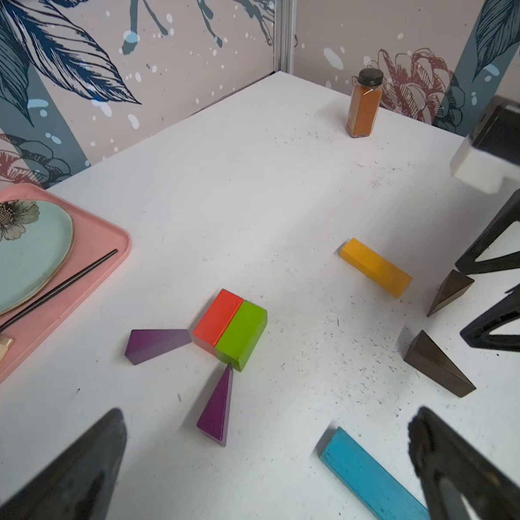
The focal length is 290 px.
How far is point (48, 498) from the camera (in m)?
0.06
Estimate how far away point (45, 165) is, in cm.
50.2
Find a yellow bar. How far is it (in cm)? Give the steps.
Position in the image: (356, 253)
Endpoints: (344, 246), (405, 288)
Size in pixels = √((405 - 344)² + (288 - 246)²) = 74 px
True size ≈ 9.0 cm
Depth = focal length · true size / size in pixels = 290 · 9.0 / 74 = 35.3 cm
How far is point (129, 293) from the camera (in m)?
0.37
